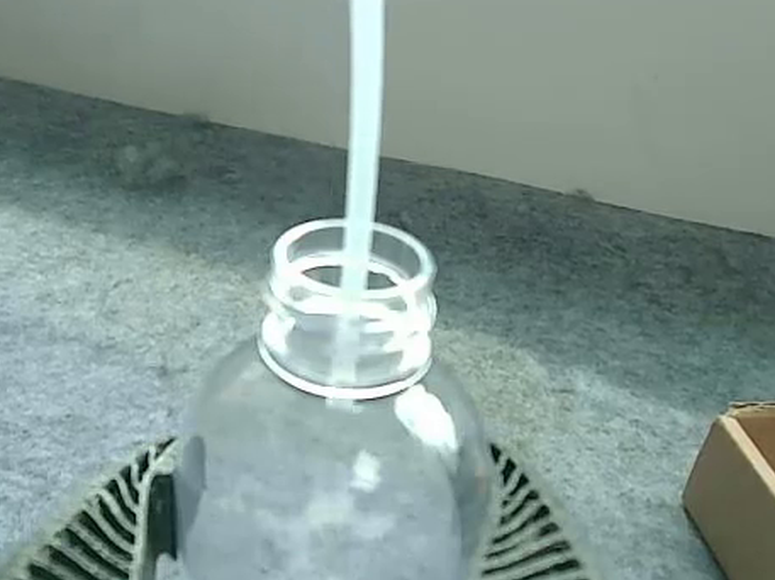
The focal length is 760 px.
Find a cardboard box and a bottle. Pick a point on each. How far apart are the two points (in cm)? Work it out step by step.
Cardboard box: pixel (750, 499), depth ~ 23.0 cm
Bottle: pixel (336, 506), depth ~ 10.8 cm
Gap across the image ~ 13.3 cm
Depth gap = 23.0 - 10.8 = 12.2 cm
Distance = sqrt(gap across the image**2 + depth gap**2) = sqrt(13.3**2 + 12.2**2) = 18.0 cm
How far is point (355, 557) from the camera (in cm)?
10.9
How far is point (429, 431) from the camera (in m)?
0.112
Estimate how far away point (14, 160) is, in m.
0.454
